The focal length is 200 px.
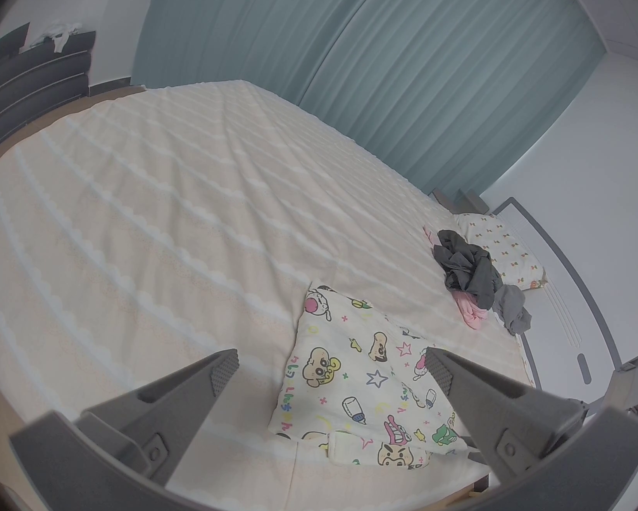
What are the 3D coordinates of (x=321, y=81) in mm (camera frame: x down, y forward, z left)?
(-1160, 1076, -2)

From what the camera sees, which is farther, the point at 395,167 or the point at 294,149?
the point at 395,167

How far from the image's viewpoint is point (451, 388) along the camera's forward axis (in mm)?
66

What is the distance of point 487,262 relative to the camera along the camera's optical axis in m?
0.579

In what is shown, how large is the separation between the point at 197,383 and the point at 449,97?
68.85 inches

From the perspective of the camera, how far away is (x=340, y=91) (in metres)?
1.112

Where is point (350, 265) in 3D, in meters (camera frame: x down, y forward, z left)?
(0.019, 0.395, -0.062)

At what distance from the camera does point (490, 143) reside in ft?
3.766

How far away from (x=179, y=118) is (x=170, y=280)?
476mm

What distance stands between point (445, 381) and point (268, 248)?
0.289m

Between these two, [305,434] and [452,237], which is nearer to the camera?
[305,434]

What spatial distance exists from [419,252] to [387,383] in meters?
0.482

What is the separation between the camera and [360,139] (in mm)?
1326

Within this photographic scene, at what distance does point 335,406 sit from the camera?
0.189 meters

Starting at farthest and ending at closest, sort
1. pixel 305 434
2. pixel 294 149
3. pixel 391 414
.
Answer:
pixel 294 149, pixel 391 414, pixel 305 434

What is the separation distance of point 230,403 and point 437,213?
49.22 inches

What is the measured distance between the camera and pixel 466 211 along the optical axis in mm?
1403

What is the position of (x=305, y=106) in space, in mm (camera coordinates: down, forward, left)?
(-1046, 1209, 106)

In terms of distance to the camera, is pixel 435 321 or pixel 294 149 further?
pixel 294 149

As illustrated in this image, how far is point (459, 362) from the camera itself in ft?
0.211

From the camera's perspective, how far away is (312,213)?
1.424ft

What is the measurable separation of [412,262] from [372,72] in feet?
4.255

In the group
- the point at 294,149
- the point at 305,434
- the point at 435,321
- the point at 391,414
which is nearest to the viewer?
the point at 305,434
